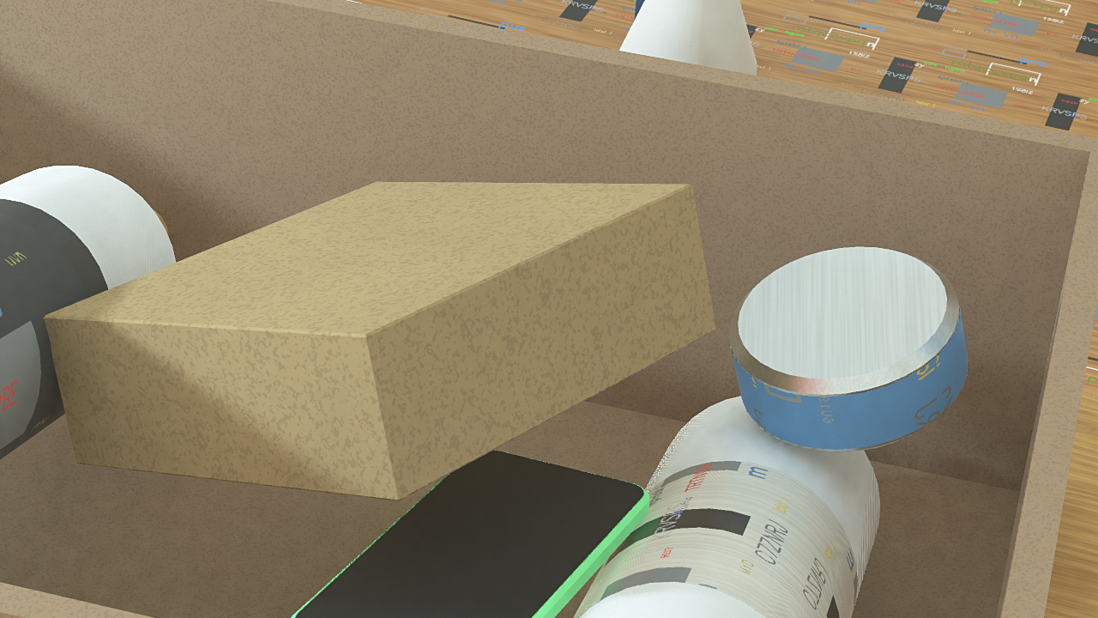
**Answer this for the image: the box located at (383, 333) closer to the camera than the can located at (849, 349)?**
Yes.

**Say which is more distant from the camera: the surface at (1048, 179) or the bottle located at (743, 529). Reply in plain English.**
The surface at (1048, 179) is the farther one.

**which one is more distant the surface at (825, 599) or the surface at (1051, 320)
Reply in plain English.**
I think the surface at (1051, 320).

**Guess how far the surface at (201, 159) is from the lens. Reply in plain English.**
1133 mm, roughly.

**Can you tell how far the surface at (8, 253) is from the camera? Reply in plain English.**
915 mm, roughly.

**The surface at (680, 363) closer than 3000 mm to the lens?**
Yes.

